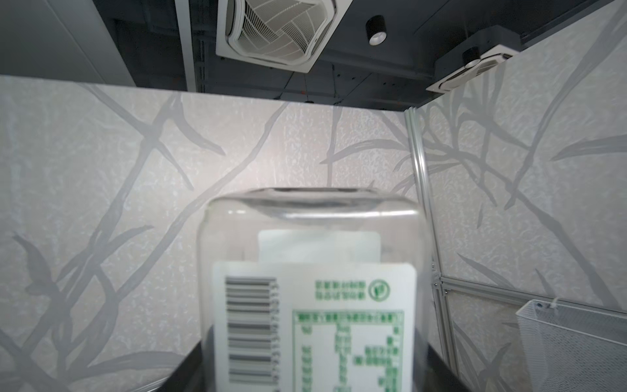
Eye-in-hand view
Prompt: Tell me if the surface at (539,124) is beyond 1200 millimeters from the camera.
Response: Nope

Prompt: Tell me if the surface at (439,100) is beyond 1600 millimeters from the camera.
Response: Nope

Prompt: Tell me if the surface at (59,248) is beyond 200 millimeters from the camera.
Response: Yep

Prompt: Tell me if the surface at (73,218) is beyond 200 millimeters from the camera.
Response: Yep

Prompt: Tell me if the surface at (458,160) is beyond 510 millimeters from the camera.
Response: Yep

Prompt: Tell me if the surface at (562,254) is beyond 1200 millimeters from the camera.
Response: Nope

